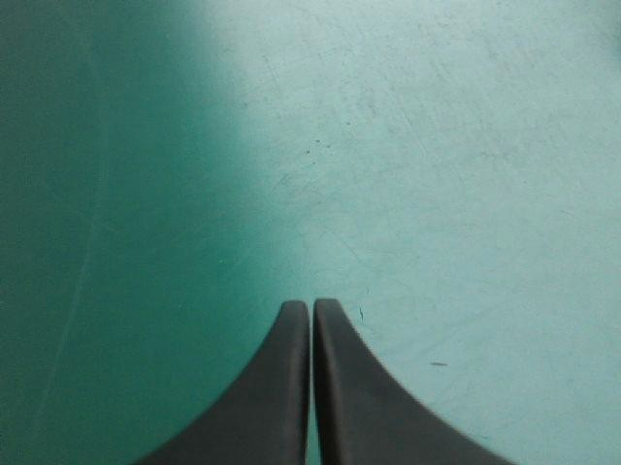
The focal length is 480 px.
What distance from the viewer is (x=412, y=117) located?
15.25 inches

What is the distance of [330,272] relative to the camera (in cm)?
31.4

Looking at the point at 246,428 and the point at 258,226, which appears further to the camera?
the point at 258,226

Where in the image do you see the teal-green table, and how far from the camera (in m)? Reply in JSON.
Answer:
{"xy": [438, 146], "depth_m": 0.366}

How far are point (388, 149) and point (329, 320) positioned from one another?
0.926 feet

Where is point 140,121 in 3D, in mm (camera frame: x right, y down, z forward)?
(-145, -76, 420)

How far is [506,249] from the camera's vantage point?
309 mm

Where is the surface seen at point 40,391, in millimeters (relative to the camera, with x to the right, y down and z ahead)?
(-159, 110, 290)

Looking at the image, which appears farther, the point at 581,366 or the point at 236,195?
the point at 236,195

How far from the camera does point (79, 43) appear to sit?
500 millimetres

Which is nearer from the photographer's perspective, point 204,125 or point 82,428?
point 82,428

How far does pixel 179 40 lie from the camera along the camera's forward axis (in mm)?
485

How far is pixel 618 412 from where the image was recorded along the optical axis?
24.8 centimetres

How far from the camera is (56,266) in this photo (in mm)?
341

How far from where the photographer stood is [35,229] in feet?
1.19

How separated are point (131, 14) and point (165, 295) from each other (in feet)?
1.15

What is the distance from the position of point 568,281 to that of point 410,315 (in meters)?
0.10

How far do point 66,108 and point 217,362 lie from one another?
29.0 cm
